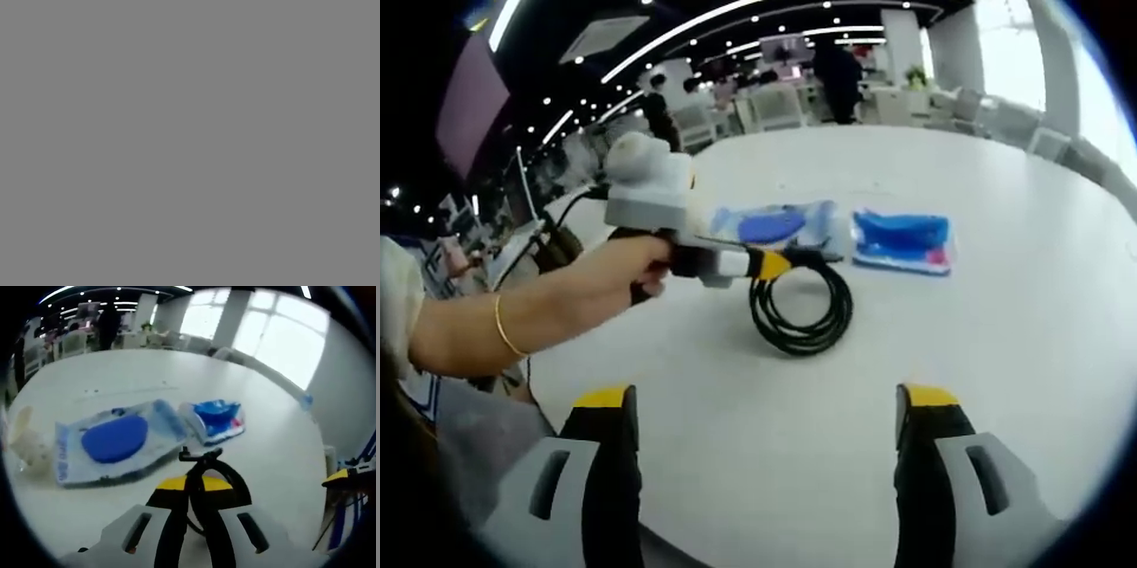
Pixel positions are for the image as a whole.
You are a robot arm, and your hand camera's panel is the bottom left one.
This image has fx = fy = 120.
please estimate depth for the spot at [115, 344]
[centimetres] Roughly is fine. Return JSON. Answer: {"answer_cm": 183}
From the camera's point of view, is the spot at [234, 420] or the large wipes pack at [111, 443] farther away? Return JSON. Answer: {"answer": "spot at [234, 420]"}
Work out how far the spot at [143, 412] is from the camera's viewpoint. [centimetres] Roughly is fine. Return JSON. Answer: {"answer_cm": 20}
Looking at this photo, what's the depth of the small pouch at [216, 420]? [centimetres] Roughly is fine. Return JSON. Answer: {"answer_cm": 24}
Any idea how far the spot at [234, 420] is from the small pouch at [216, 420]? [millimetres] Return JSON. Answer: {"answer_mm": 69}
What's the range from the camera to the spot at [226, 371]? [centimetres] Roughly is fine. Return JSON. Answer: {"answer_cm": 72}
